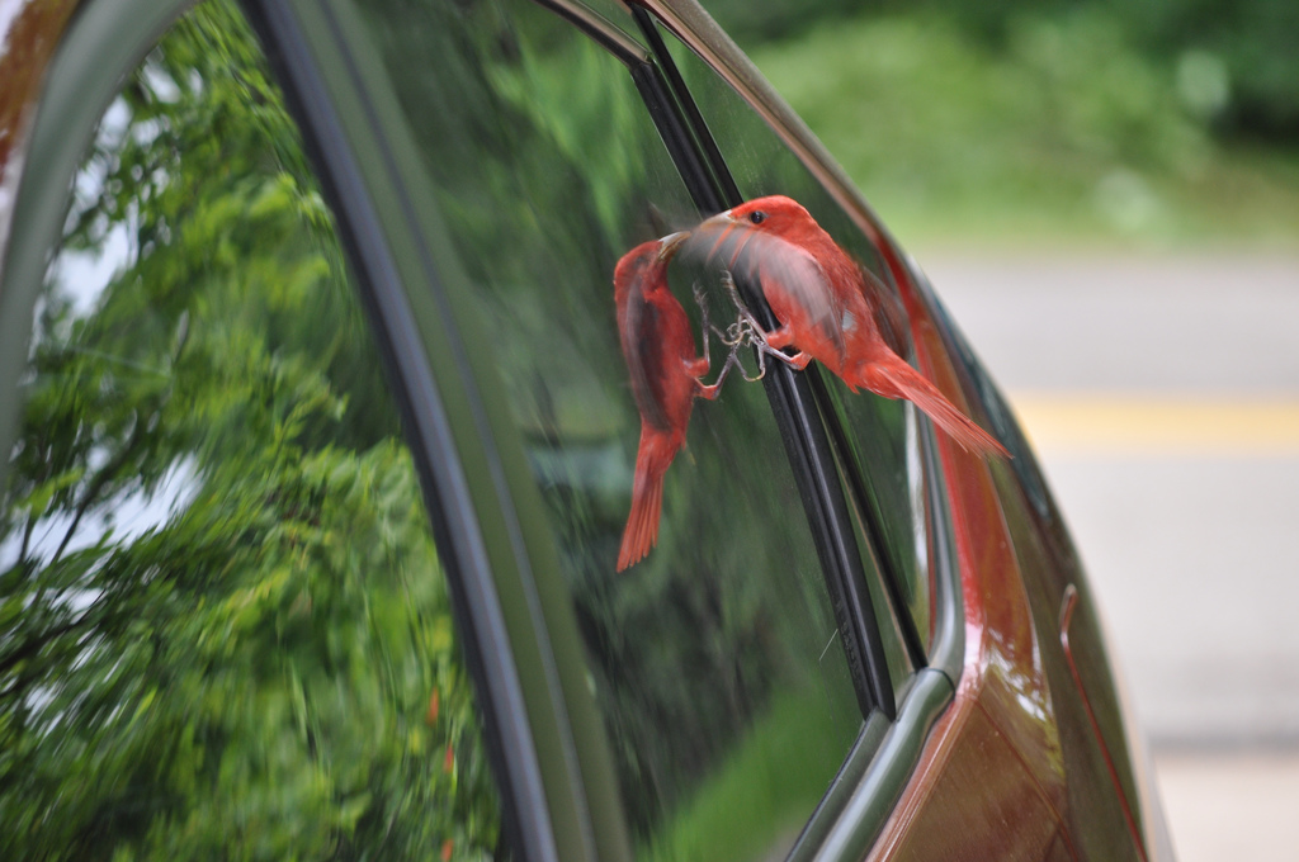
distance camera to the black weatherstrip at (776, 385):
899 mm
